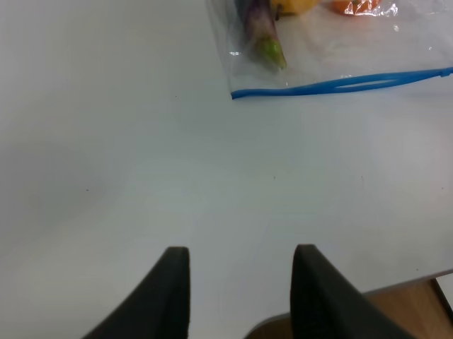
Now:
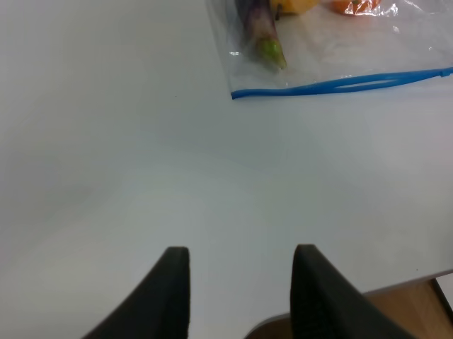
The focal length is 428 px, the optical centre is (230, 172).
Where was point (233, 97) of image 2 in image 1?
[233, 97]
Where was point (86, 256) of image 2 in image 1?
[86, 257]
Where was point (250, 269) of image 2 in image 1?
[249, 269]
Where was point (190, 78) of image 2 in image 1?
[190, 79]
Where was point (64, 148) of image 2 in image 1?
[64, 149]
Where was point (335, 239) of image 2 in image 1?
[334, 239]
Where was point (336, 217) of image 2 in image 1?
[336, 218]
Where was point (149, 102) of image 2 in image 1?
[149, 103]
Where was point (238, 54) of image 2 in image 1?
[238, 54]
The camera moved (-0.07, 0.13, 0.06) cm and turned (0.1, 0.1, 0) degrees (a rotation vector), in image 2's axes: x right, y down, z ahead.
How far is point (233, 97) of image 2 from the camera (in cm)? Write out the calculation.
In image 1: (233, 97)
Lens distortion: small
Corrected for the turn = (233, 97) rotated by (-0.1, -0.1, 0) degrees = (232, 98)
Disparity in x = 232 - 233 = -1 px, too small to triangulate
Estimated depth ≈ 44.3 cm
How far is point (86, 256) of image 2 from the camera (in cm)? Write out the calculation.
In image 1: (86, 257)
Lens distortion: small
Corrected for the turn = (86, 257) rotated by (-0.1, -0.1, 0) degrees = (85, 258)
Disparity in y = 258 - 256 = 2 px, too small to triangulate
Estimated depth ≈ 34.3 cm
